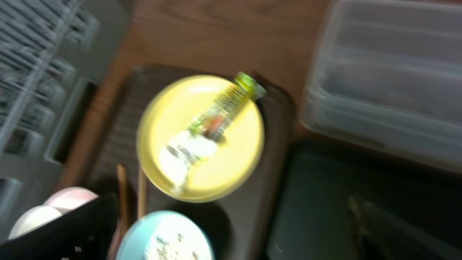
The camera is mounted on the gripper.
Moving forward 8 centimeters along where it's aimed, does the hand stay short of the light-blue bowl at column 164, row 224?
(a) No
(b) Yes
b
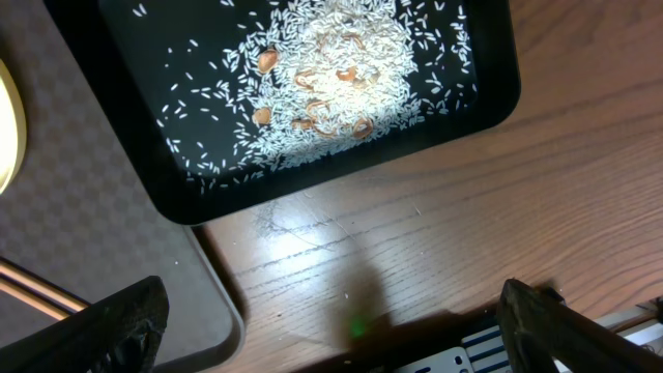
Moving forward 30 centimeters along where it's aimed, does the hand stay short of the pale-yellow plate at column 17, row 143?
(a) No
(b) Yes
a
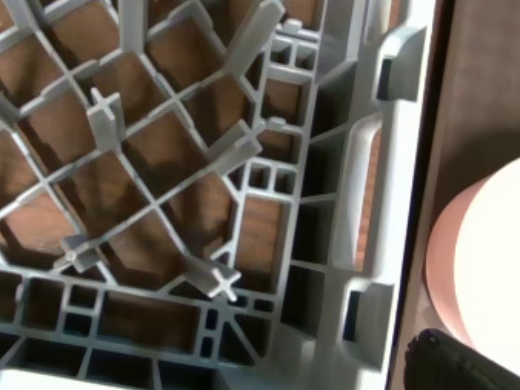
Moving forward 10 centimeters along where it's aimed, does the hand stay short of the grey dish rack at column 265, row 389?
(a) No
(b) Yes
a
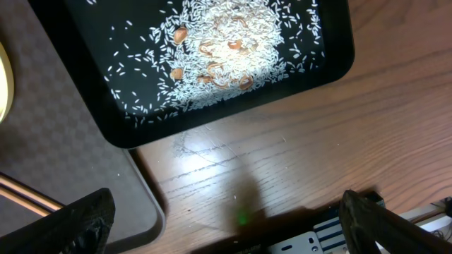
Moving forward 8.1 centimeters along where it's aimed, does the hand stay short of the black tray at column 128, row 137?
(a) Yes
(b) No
a
